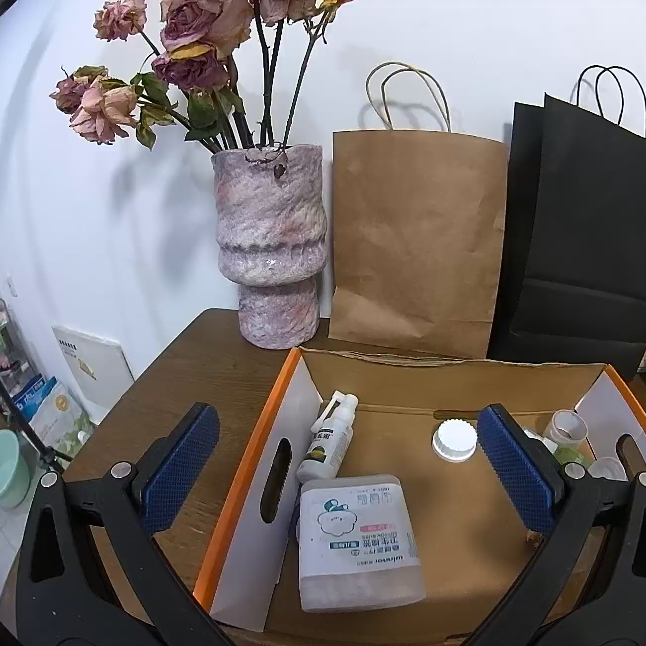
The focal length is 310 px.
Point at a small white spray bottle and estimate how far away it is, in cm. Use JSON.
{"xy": [332, 437], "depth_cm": 22.4}
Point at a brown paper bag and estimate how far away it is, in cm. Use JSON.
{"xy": [414, 238], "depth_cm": 32.4}
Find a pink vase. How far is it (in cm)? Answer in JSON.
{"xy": [270, 248], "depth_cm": 29.2}
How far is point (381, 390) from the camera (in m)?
0.275
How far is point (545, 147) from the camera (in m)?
0.215
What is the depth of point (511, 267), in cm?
30.1
